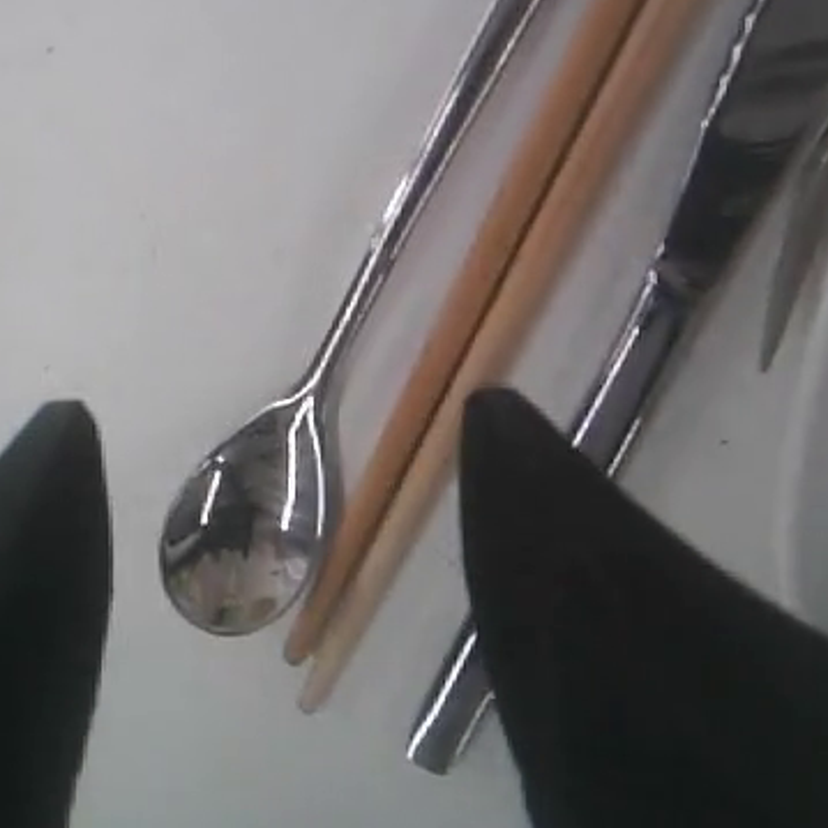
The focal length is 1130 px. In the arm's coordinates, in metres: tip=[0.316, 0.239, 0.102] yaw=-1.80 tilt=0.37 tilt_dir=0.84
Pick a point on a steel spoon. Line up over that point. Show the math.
Steel spoon: pixel (250, 513)
Going straight down, the gripper lands at: (422, 346)
Gap right in the picture ≈ -0.033 m
Gap up in the picture ≈ -0.036 m
Picture right, in the arm's axes = (cos(yaw), sin(yaw)) = (cos(-1.80), sin(-1.80)) = (-0.227, -0.974)
Picture up, in the arm's axes = (-sin(yaw), cos(yaw)) = (0.974, -0.227)
Move = gap right × picture right + gap up × picture up = -0.033 × (-0.227, -0.974) + (-0.036) × (0.974, -0.227) = (-0.028, 0.040) m
Goal = tip + move = (0.316, 0.239) + (-0.028, 0.040) = (0.288, 0.279) m
Length of the move = √((-0.028)² + 0.040²) = 0.049 m
Lined up already (within 0.02 m)? 0.049 ≥ 0.02, so no
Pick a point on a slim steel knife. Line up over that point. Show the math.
Slim steel knife: pixel (803, 21)
Going straight down, the gripper lands at: (422, 346)
Gap right in the picture ≈ 0.057 m
Gap up in the picture ≈ 0.060 m
Picture right, in the arm's axes = (cos(yaw), sin(yaw)) = (cos(-1.80), sin(-1.80)) = (-0.227, -0.974)
Picture up, in the arm's axes = (-sin(yaw), cos(yaw)) = (0.974, -0.227)
Move = gap right × picture right + gap up × picture up = 0.057 × (-0.227, -0.974) + 0.060 × (0.974, -0.227) = (0.046, -0.069) m
Goal = tip + move = (0.316, 0.239) + (0.046, -0.069) = (0.362, 0.170) m
Length of the move = √(0.046² + (-0.069)²) = 0.083 m
Lined up already (within 0.02 m)? 0.083 ≥ 0.02, so no
